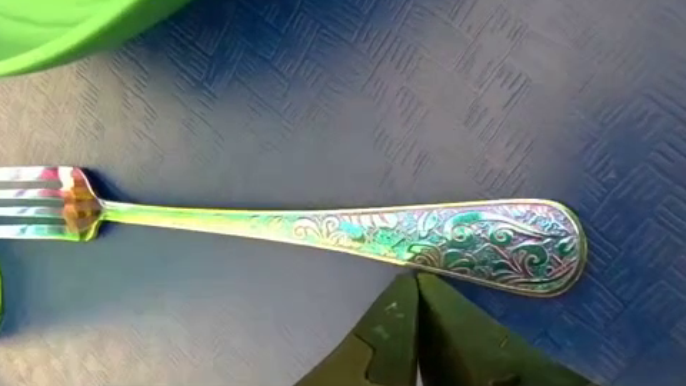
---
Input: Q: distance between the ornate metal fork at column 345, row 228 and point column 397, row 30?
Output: I get 4.7 cm.
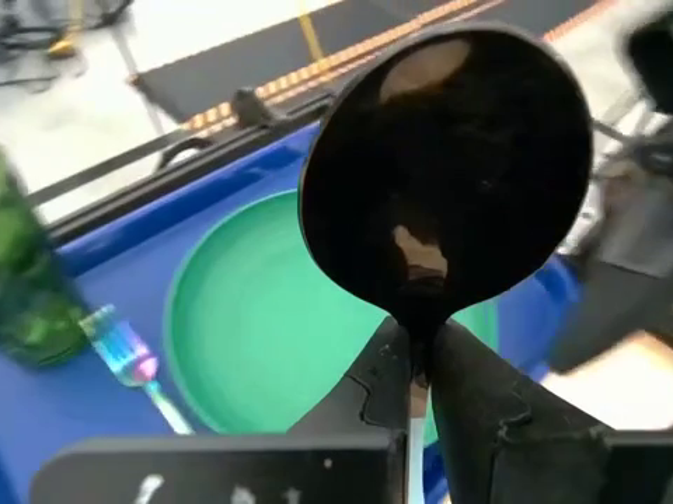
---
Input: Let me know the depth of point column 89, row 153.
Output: Point column 89, row 153 sits about 194.6 cm away.
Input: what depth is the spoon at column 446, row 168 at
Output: About 9.2 cm from the camera.
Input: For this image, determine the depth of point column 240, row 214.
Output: Roughly 40.8 cm from the viewpoint.
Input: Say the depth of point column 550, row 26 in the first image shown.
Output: It's roughly 9.1 cm from the lens.
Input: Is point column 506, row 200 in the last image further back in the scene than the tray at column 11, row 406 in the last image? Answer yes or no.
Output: no
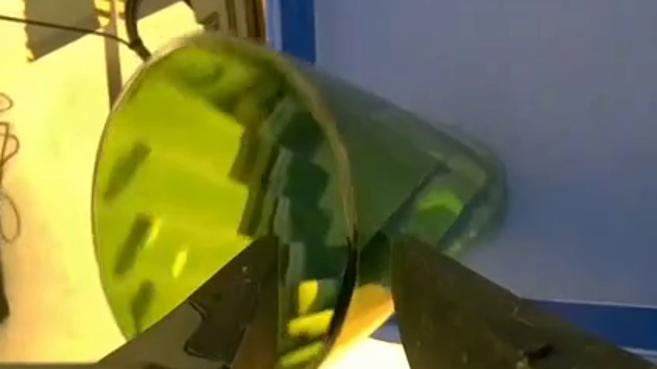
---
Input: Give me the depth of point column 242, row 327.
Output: 6.6 cm.
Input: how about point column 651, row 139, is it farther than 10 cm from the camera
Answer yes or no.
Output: yes
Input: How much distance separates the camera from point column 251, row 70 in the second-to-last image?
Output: 224.0 cm, roughly.
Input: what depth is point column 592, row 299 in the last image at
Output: Depth: 22.1 cm.
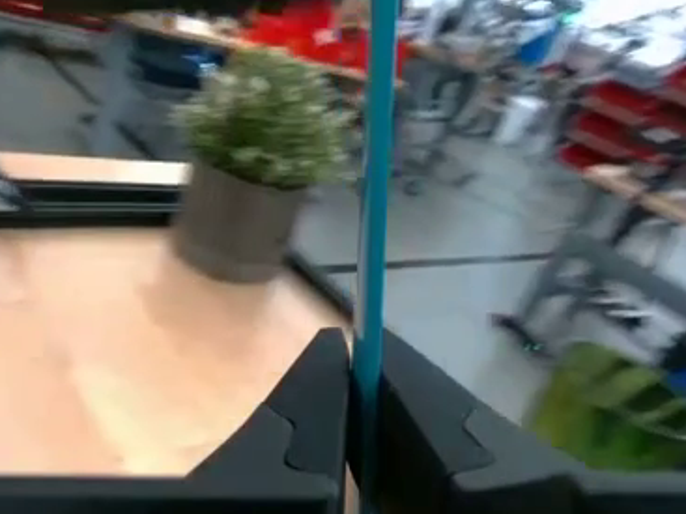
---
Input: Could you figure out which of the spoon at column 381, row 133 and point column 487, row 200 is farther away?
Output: Point column 487, row 200 is farther.
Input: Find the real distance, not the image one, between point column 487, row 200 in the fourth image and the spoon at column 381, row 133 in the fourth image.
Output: Straight line: 413.9 cm.
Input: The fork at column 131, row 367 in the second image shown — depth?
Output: Its depth is about 36.1 cm.
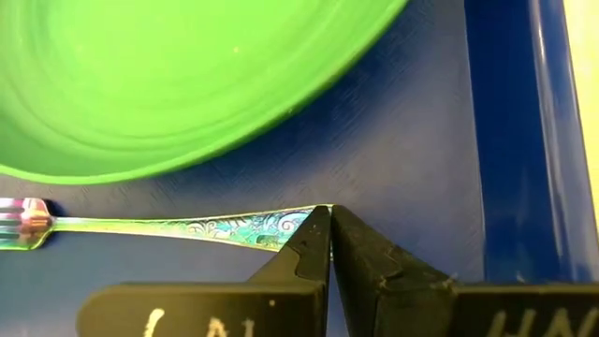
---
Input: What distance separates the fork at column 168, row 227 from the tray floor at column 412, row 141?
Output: approx 10.4 cm
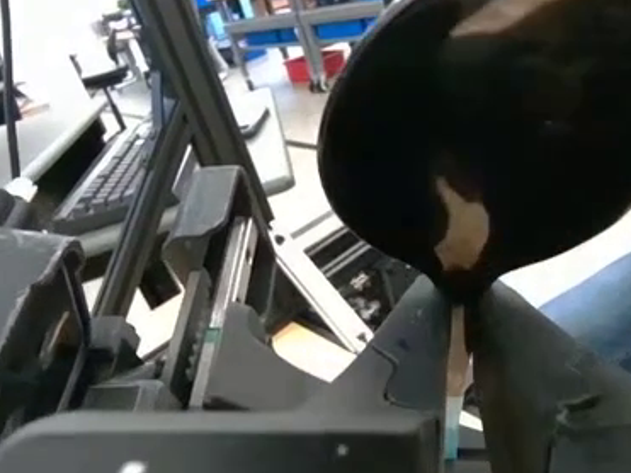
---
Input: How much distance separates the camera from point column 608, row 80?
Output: I'd estimate 7.1 cm.
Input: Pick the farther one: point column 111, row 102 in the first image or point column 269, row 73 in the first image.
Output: Point column 111, row 102 in the first image is further.
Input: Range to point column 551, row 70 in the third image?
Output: 22.6 cm, roughly.
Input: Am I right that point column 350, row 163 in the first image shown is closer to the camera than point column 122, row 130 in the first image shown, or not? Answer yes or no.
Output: yes
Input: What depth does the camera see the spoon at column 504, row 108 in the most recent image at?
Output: The depth is 7.6 cm.
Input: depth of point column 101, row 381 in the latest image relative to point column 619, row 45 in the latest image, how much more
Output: About 8.1 cm.
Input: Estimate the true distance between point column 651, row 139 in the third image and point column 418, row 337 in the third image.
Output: The distance is about 17.0 cm.
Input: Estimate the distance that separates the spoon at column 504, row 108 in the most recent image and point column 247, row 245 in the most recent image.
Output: I'd say 12.1 cm.
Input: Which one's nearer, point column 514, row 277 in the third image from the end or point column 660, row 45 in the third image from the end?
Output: I'd say point column 514, row 277 in the third image from the end.
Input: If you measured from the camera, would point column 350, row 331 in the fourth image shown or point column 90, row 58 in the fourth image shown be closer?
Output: Closer: point column 350, row 331 in the fourth image shown
